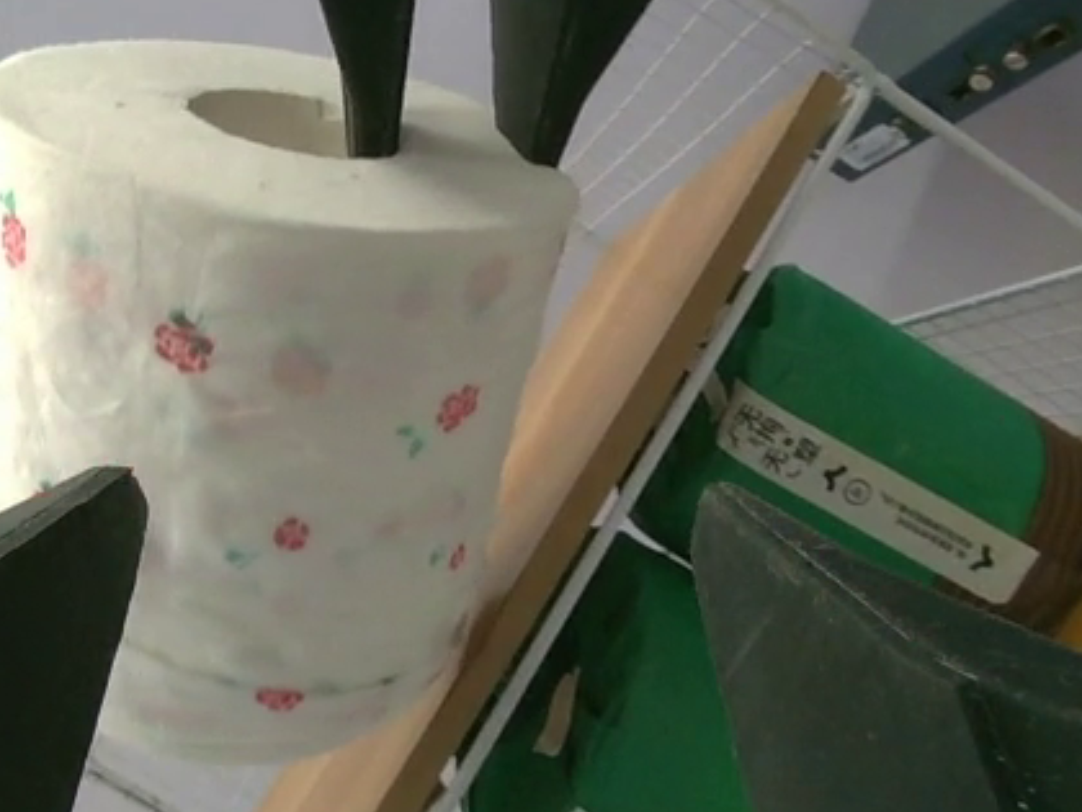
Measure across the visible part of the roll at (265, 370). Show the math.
Real size: about 14.6 cm
Opposite edges: (243, 760), (283, 53)
Apparent size = sqrt((283 - 243)^2 + (760 - 53)^2) = 708 px
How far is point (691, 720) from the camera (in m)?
0.280
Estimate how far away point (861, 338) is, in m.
0.308
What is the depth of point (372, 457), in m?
0.167
